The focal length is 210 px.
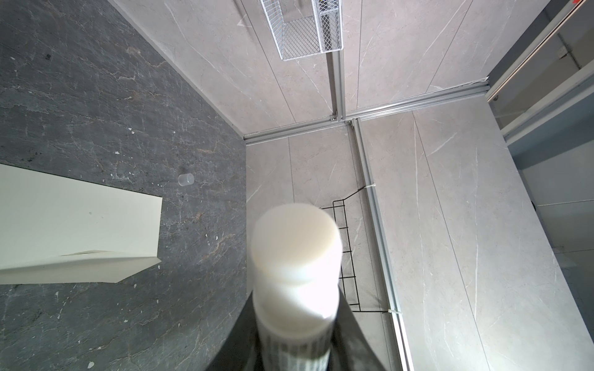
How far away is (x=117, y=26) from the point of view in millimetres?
393

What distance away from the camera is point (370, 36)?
544 mm

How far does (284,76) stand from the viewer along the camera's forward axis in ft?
2.105

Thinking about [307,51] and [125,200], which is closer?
[125,200]

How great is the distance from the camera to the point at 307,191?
823 millimetres

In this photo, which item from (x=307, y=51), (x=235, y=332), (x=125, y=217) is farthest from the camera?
(x=307, y=51)

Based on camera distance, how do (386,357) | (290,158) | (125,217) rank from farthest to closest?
1. (290,158)
2. (386,357)
3. (125,217)

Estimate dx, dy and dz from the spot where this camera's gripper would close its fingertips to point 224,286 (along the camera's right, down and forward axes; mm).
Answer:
(-207, 246, 501)

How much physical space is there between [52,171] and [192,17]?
1.249 ft

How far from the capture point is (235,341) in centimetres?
6.5

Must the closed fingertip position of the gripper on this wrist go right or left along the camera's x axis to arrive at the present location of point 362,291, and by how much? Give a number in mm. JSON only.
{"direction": "right", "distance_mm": 215}

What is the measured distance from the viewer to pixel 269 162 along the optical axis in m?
0.900

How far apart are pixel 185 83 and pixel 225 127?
192mm

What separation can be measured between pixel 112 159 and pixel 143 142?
0.235 ft

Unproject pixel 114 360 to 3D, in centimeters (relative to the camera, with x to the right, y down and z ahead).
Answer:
(-27.2, 26.0, 31.1)

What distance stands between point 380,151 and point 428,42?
1.122ft

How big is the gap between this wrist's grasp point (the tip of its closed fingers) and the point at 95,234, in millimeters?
370

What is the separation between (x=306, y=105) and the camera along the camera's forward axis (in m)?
0.782

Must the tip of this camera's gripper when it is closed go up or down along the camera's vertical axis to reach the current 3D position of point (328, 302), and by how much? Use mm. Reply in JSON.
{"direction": "up", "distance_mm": 22}

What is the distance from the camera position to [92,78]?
1.111 feet

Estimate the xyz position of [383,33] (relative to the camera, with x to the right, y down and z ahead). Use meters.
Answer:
(0.226, -0.346, 0.538)

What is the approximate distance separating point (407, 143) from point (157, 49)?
81.6cm

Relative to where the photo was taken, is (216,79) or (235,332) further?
(216,79)

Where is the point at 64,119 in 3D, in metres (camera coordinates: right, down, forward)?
(-0.331, -0.074, 0.294)

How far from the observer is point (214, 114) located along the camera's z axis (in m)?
0.682

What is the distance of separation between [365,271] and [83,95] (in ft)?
2.589

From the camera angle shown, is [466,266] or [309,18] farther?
[466,266]
